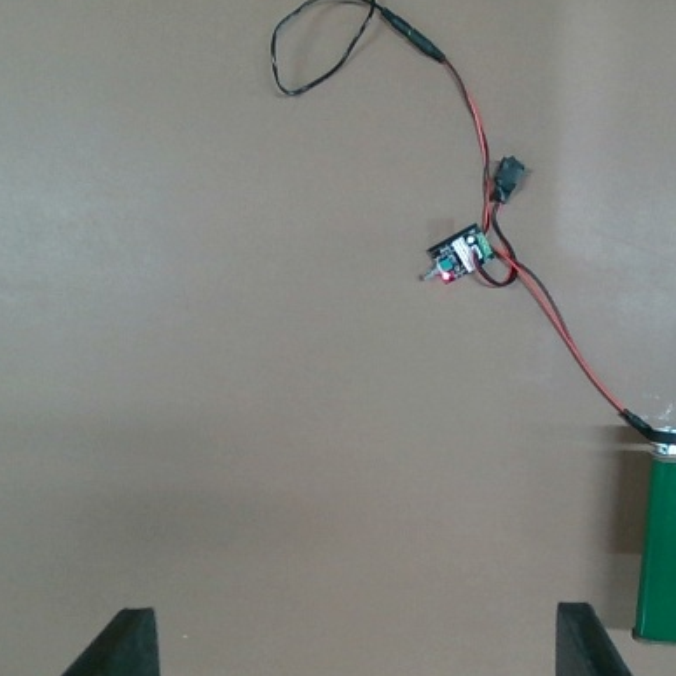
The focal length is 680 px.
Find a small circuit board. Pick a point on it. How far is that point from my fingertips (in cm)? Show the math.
Where the fingertips would meet: pixel (361, 621), depth ≈ 16.4 cm
Small circuit board: pixel (458, 254), depth ≈ 59.6 cm
Forward = object depth − fingertip depth = 59.6 − 16.4 = 43.2 cm
Right of the fingertips ≈ 5.8 cm
Down from the fingertips ≈ -16.0 cm
Total distance = √(forward² + right² + down²) = √(43.2² + 5.8² + (-16.0)²) = 46.4 cm
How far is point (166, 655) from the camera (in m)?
0.63
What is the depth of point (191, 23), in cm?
59.2
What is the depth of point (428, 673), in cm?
62.9
